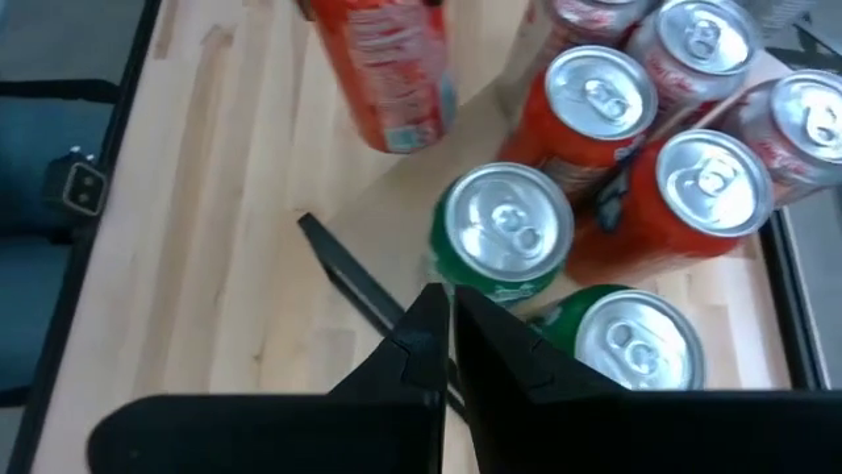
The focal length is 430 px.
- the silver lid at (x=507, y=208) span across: 55 mm.
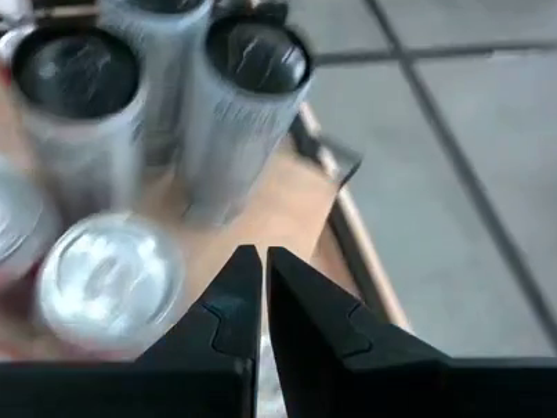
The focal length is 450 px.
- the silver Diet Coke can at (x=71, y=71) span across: 51 mm.
